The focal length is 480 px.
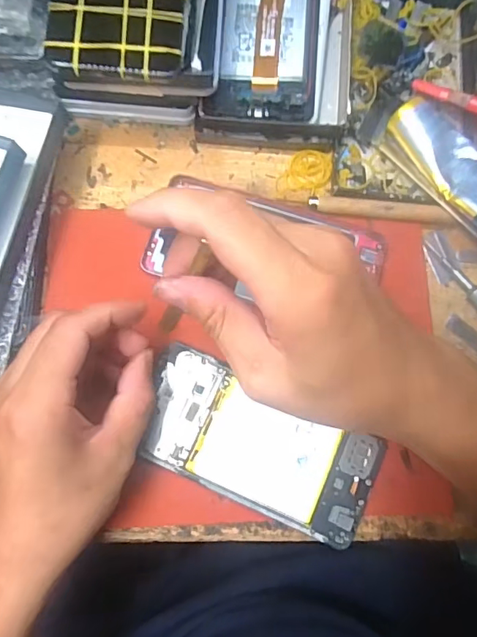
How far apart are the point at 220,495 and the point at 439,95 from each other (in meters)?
0.301

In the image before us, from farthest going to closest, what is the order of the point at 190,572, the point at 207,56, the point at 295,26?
the point at 190,572 > the point at 295,26 > the point at 207,56

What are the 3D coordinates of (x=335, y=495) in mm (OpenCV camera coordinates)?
(59, 107, 291)

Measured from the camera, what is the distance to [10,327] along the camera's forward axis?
0.963ft

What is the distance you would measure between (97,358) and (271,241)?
15.4 centimetres

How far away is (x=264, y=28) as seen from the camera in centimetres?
32.4

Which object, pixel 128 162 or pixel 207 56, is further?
pixel 128 162

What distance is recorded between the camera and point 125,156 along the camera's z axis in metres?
0.346

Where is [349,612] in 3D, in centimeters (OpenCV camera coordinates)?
(9.6, 25.5, 41.9)

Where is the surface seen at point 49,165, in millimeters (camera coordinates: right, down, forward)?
(-118, -96, 305)

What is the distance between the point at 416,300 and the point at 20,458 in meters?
0.254

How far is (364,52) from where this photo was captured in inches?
13.55

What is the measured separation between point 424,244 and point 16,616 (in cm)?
32.0

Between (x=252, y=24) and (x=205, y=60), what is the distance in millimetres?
69

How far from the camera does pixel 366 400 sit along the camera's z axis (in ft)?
0.650

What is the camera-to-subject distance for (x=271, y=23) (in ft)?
1.061

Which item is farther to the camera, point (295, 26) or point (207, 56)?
point (295, 26)

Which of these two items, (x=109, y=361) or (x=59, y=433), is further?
(x=109, y=361)

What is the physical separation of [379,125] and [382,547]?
38.5cm

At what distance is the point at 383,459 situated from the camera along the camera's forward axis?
29.6 centimetres

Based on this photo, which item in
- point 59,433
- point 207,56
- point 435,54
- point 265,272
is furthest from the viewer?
point 435,54

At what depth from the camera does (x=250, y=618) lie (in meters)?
0.389

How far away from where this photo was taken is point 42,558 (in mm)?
236
